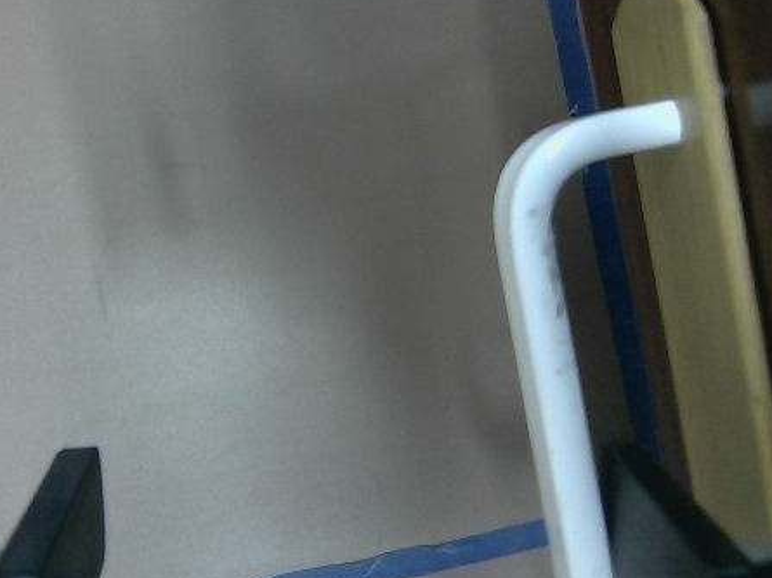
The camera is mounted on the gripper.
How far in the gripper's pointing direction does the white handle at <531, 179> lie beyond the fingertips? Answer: 1.9cm
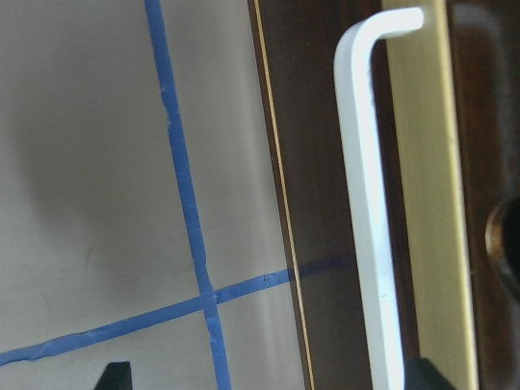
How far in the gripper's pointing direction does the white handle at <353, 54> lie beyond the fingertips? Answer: 0.7cm
